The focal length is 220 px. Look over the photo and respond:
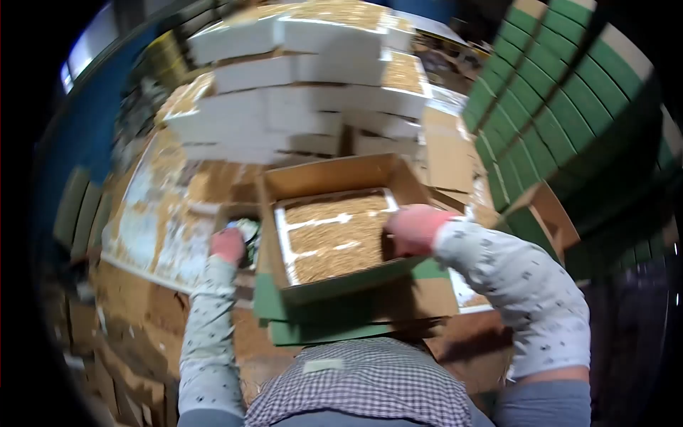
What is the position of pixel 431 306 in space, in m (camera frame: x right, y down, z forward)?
(0.153, 0.199, 0.456)

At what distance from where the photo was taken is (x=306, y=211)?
1.328 ft

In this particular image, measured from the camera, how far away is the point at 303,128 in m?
0.511

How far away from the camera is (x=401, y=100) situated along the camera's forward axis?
438 millimetres

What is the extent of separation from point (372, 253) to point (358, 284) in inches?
2.62

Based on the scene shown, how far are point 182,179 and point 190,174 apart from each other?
0.240 ft

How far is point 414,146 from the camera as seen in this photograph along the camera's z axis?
56.8 cm

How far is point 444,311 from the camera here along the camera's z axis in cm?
45.6

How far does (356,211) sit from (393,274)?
14.1 cm

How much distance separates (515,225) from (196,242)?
3.243 ft

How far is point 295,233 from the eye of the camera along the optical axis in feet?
1.230

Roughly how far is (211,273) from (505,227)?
2.436 feet

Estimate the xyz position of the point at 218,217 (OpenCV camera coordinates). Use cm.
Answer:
(-38.1, -0.5, 48.5)

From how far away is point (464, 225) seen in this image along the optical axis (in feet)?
0.758

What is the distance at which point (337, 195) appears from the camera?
438 mm

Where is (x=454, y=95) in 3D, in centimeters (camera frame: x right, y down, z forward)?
(58.3, -79.3, 116.3)

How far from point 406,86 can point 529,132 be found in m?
0.514

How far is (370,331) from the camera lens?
0.418 meters
